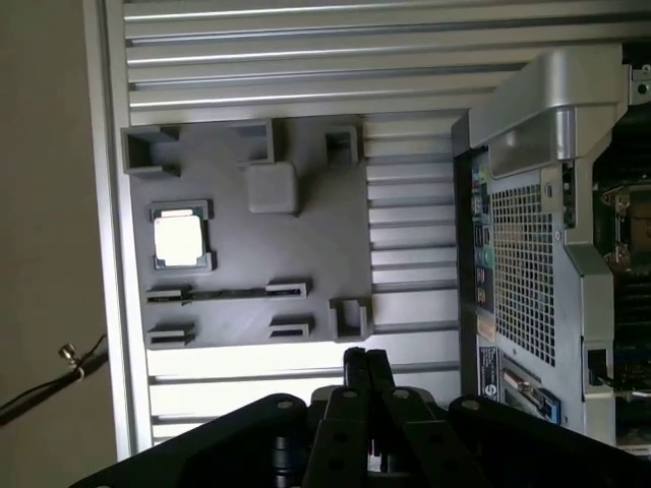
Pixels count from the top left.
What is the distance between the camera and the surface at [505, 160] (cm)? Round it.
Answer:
28 centimeters
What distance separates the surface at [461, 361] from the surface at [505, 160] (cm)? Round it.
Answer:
18 centimeters
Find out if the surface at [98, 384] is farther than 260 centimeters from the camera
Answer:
no
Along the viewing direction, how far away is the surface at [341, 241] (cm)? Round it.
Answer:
37 centimeters
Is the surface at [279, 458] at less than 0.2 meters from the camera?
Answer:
yes
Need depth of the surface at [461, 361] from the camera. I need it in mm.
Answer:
362 millimeters
